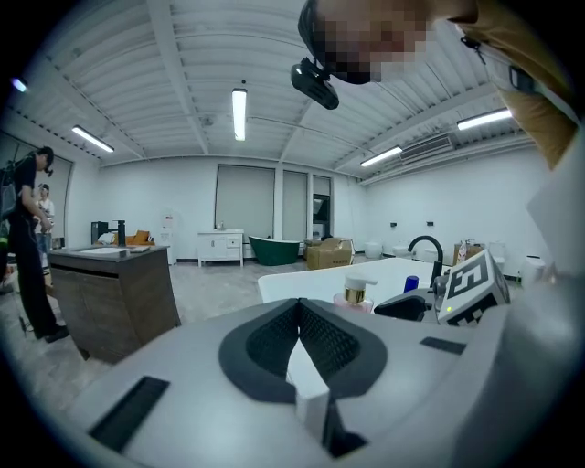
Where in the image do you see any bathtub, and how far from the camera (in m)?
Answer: (x=273, y=251), 3.0 meters
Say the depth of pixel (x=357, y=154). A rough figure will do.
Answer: 2.9 meters
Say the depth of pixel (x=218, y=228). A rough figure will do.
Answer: 3.0 meters
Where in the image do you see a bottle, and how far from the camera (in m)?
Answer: (x=352, y=294), 0.2 meters
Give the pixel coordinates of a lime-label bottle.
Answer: There isn't a lime-label bottle in this view.
